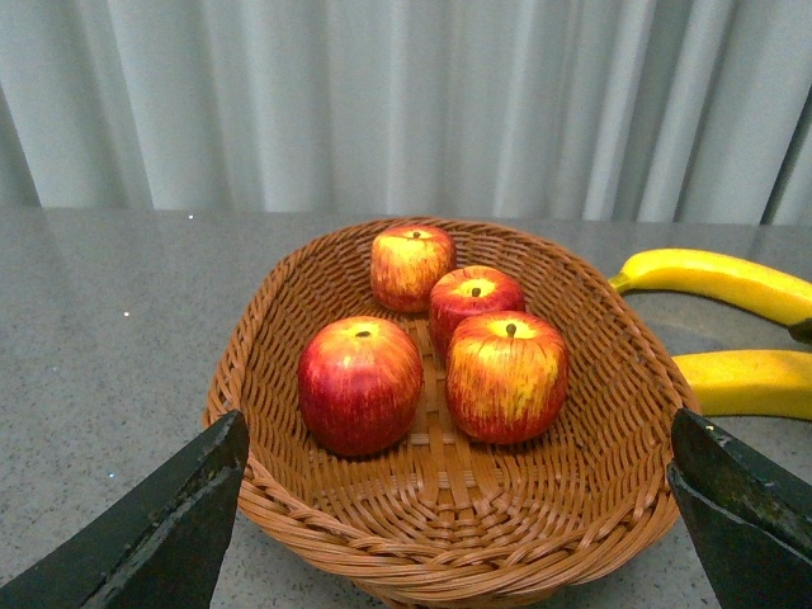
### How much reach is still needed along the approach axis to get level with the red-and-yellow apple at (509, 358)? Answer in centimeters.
13.6 cm

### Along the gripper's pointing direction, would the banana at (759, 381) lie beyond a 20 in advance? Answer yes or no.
no

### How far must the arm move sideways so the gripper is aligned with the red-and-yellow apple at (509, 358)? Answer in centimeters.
right: 4.4 cm

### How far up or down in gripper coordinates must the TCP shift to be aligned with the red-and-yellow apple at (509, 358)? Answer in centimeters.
down: 8.1 cm

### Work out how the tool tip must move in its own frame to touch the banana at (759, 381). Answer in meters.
right: 0.220 m, down: 0.132 m and forward: 0.181 m

